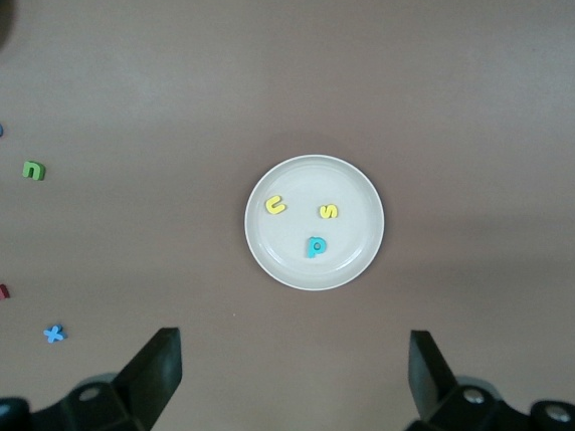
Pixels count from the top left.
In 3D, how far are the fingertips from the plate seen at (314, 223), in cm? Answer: I'd put it at 40.8 centimetres.
